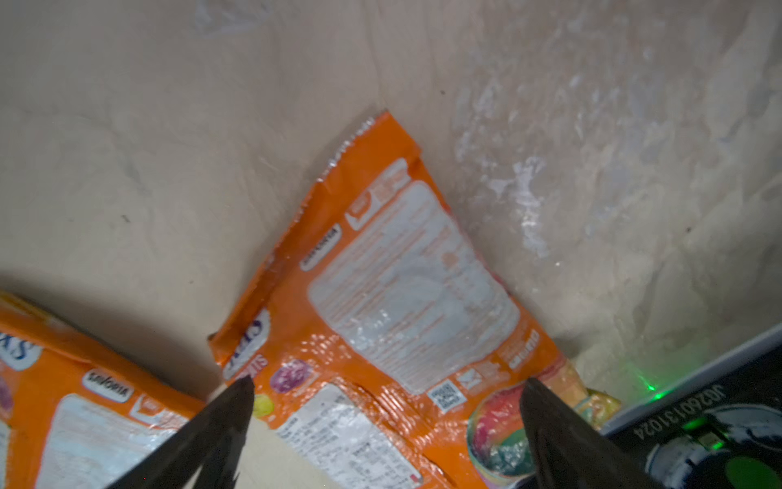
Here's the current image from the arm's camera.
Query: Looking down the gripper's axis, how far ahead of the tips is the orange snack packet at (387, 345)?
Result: 0.7 inches or so.
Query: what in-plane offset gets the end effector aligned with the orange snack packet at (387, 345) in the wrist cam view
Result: Move 0.1 inches right and 0.2 inches up.
